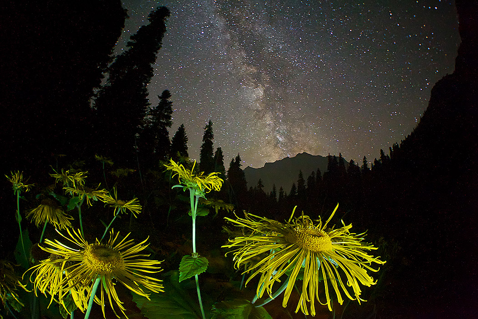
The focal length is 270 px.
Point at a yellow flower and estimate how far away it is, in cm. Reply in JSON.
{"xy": [305, 258], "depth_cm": 13.7}
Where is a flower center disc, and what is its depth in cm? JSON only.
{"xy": [311, 239], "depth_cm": 14.4}
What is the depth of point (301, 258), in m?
0.137
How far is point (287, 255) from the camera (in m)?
0.139
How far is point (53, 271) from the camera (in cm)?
14.0
